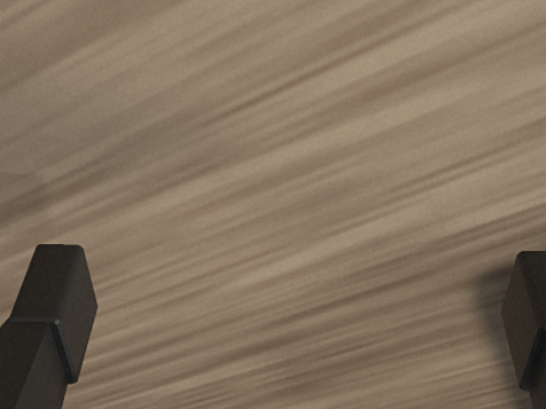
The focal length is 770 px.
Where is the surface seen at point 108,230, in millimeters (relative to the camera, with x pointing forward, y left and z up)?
(212, 45, -7)

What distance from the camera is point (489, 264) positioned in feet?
0.687

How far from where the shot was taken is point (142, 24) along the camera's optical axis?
16.6cm

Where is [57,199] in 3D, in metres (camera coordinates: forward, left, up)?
(0.206, 0.057, 0.001)

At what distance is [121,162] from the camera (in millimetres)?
194

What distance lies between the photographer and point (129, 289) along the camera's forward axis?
0.229m

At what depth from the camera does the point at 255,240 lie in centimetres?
21.0

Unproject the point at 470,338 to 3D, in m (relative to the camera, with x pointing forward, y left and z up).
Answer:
(0.233, -0.060, -0.041)

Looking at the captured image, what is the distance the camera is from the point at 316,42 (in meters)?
0.165

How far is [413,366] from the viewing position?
24.5 centimetres

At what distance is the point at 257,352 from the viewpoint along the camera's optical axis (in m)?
0.247

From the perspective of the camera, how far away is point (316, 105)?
17.7cm
